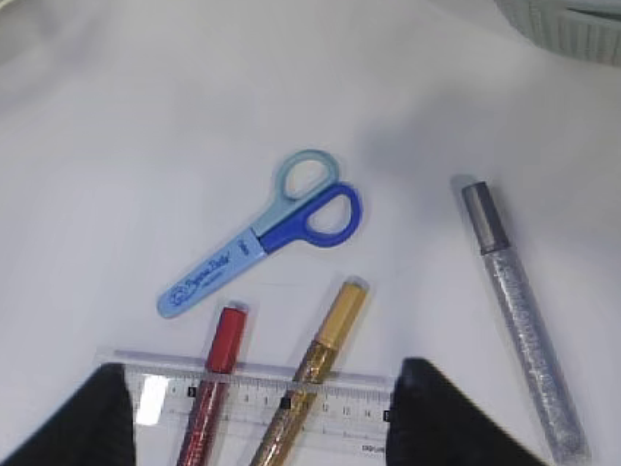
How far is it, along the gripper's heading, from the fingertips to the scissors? Along where the gripper points, the separation between its tips and the scissors is 23.7 cm.
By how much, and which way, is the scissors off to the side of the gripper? To be in line with the scissors, the fingertips should slide 1.7 cm right.
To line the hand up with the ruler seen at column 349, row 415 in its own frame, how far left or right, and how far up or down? To center the ruler seen at column 349, row 415 on the tool axis, the gripper moves 4.7 cm right and 14.6 cm down.
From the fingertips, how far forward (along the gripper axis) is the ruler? The forward distance from the fingertips along the approach axis to the ruler is 17.1 cm.
